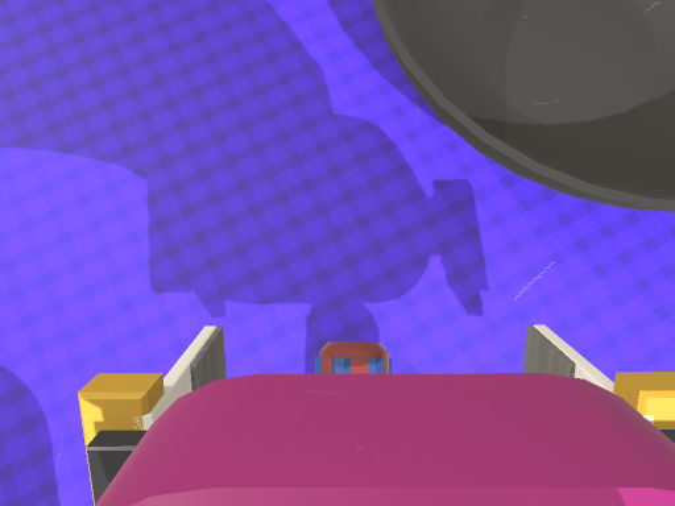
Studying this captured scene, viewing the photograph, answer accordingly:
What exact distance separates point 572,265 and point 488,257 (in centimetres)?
3.3

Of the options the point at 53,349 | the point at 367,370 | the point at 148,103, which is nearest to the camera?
the point at 367,370

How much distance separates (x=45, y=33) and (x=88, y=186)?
7.9 centimetres

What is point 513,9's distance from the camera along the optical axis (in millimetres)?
200

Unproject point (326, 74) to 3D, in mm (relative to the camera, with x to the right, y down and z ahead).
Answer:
(-5, -79, 197)

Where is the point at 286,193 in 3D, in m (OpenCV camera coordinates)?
(-0.021, -0.025, 0.185)

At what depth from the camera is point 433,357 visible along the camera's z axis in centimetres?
17.0

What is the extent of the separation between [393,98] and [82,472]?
19.1cm

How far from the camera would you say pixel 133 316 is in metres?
0.174

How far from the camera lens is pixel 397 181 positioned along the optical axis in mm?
186

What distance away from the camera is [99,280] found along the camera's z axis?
178mm

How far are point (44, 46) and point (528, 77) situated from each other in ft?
0.705

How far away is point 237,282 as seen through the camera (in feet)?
0.581

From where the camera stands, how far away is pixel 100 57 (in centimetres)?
20.0

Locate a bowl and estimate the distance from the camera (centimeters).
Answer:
(551, 88), 19.1 centimeters

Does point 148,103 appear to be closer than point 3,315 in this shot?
No

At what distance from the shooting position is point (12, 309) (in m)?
0.175

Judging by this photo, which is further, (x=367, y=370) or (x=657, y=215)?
(x=657, y=215)
